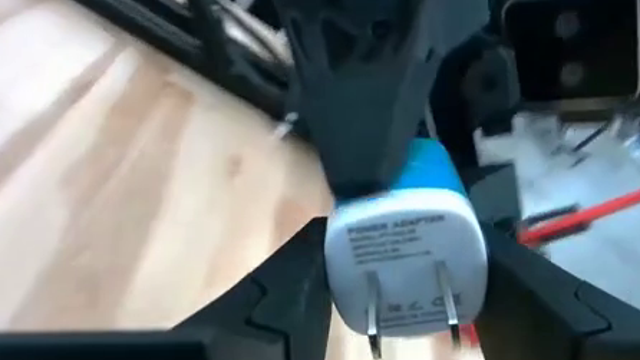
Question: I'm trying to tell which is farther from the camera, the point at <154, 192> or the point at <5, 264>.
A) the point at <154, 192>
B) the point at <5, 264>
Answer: A

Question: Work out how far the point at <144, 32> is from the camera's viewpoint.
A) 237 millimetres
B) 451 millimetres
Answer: B

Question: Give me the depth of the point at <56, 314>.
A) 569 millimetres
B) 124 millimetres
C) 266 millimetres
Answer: C

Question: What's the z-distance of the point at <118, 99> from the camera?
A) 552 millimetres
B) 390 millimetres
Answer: B

